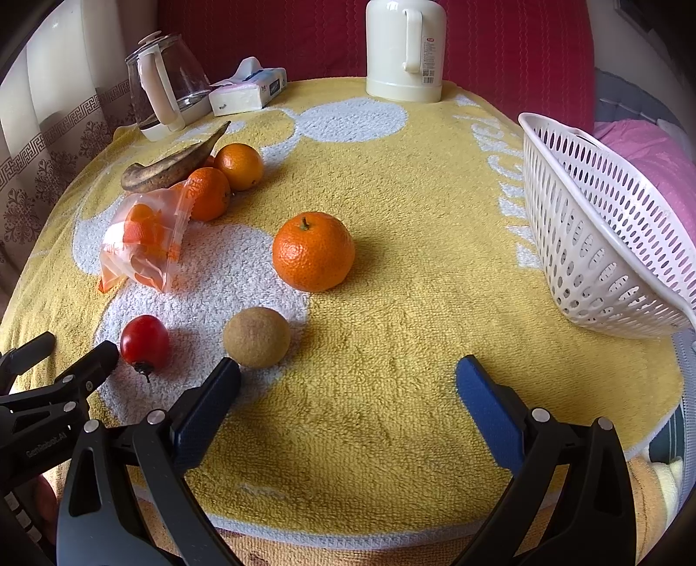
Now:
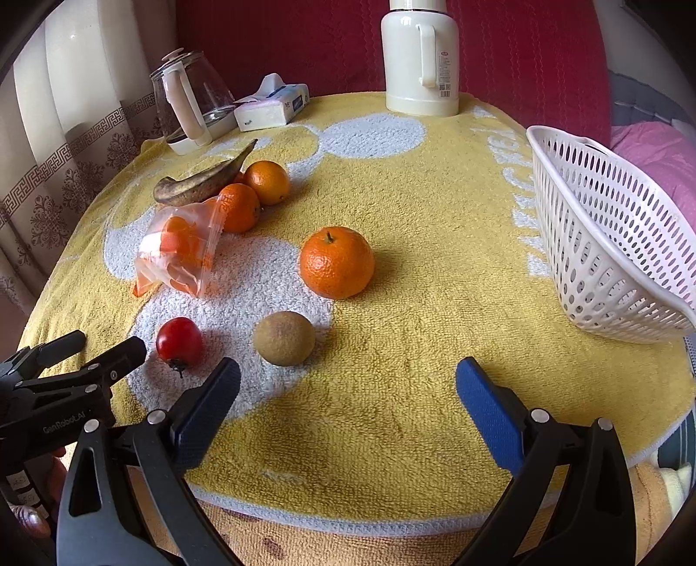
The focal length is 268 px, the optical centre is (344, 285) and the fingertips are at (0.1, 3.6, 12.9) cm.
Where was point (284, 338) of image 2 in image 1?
[256, 338]
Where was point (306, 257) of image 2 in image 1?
[279, 246]
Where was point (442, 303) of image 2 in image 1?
[428, 295]
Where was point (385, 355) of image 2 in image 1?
[368, 354]
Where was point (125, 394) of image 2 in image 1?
[95, 401]
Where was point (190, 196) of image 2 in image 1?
[157, 181]
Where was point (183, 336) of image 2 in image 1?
[149, 336]
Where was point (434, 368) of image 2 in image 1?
[423, 368]
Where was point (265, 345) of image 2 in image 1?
[235, 346]
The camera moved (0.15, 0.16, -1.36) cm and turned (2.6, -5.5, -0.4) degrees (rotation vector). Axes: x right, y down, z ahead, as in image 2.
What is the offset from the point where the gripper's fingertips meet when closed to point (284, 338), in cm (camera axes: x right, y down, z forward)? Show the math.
Same point in image 1: (256, 338)
Lens distortion: small
Without the rotation = (256, 338) rotated by (-2.6, 5.5, 0.4) degrees = (283, 349)
Shift in y = 349 - 338 = 11 px
Pixels from centre = 349 - 285 = 64 px
Depth = (focal length * move down - pixels from centre * move ahead) / shift = (268 * 0.16 - 64 * (-1.36)) / 11 = (42.88 - (-87.04)) / 11 = 129.92 / 11 = 11.8 cm
Right of the camera = (x - centre x) * depth / focal length = (284 - 344) * 11.8 / 268 = -2.6 cm
Down from the camera = (y - centre y) * depth / focal length = (338 - 285) * 11.8 / 268 = 2.3 cm
From the fingertips = (right, down, depth) - fingertips = (-2.6, 2.3, 11.8) - (0.1, 3.6, 12.9) = (-2.7, -1.3, -1.1) cm
Between the fingers? maybe
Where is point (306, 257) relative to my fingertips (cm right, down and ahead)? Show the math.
Same point in image 1: (279, 246)
Lens distortion: small
Without the rotation = (279, 246) rotated by (-2.6, 5.5, 0.4) degrees = (306, 259)
Shift in y = 259 - 257 = 2 px, too small to triangulate
Depth by eye ~ 13.7 cm
Right of the camera = (x - centre x) * depth / focal length = (306 - 344) * 13.7 / 268 = -1.9 cm
Down from the camera = (y - centre y) * depth / focal length = (257 - 285) * 13.7 / 268 = -1.4 cm
From the fingertips = (right, down, depth) - fingertips = (-1.9, -1.4, 13.7) - (0.1, 3.6, 12.9) = (-2.0, -5.0, 0.8) cm
Between the fingers? no
